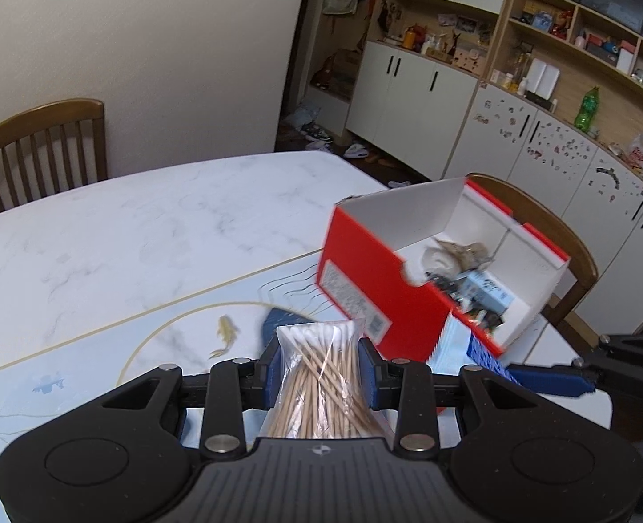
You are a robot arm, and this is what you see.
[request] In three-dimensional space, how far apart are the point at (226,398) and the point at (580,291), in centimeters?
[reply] Somewhere around 84.7 centimeters.
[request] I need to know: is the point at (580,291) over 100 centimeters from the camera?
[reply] no
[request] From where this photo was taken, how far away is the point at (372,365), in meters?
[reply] I'd estimate 0.103 meters.
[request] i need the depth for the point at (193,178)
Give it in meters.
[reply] The depth is 0.509 meters.
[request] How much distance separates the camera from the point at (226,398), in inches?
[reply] Roughly 3.0 inches.
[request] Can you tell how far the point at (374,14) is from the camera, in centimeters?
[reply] Estimated at 203.5 centimeters.
